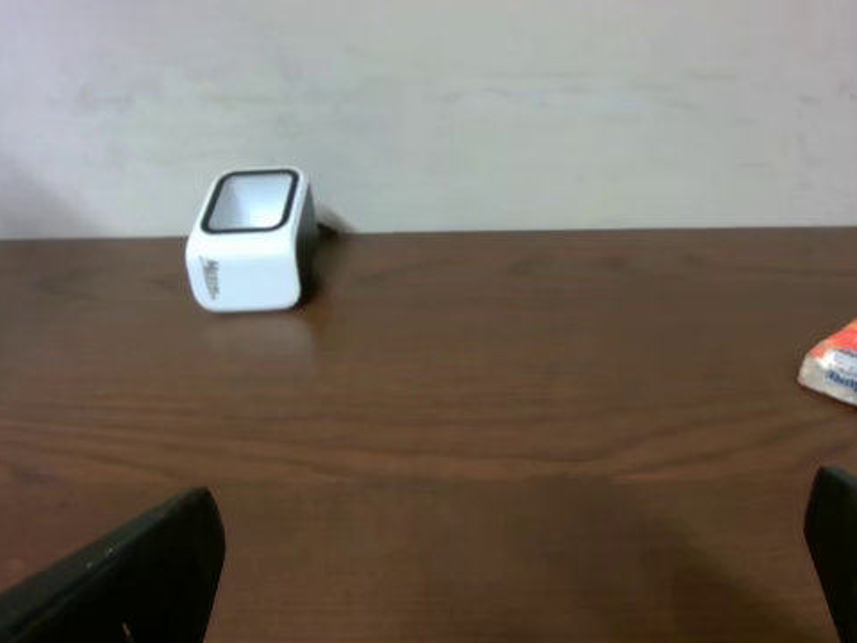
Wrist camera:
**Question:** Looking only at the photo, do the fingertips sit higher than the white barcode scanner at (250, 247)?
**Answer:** no

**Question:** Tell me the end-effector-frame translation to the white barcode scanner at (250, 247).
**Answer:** left: 19.8cm, then down: 6.5cm, then forward: 36.0cm

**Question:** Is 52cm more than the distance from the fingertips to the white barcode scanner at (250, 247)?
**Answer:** yes

